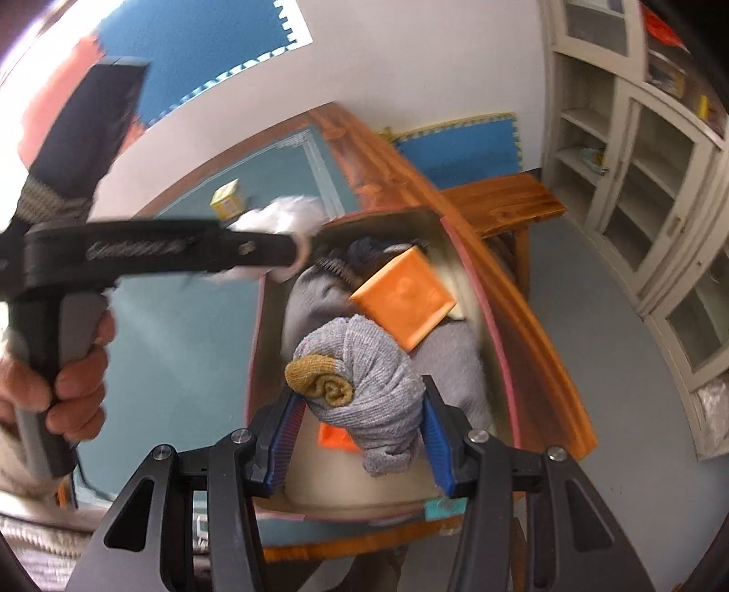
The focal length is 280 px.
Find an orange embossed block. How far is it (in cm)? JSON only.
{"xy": [406, 298], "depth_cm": 19.4}
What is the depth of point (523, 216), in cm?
66.1
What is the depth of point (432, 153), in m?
0.906
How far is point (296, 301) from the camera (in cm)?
23.6
